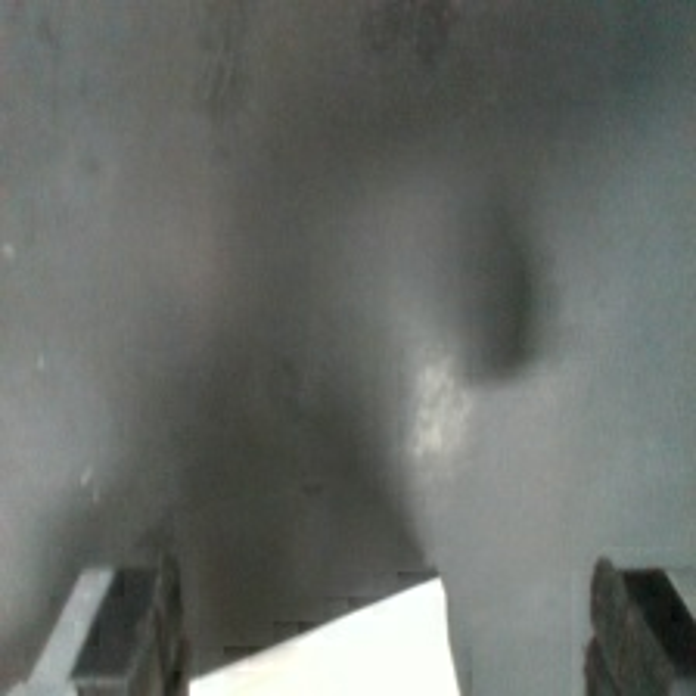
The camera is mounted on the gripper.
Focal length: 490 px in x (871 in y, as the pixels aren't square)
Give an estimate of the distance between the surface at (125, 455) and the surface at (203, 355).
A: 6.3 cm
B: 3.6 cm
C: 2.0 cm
C: 2.0 cm

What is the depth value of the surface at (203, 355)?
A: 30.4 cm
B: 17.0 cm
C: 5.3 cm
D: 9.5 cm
D: 9.5 cm

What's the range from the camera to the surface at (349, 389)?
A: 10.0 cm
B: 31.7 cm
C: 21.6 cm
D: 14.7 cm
A: 10.0 cm

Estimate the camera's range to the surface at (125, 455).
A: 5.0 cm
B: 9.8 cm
B: 9.8 cm

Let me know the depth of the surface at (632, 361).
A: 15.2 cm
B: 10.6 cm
B: 10.6 cm

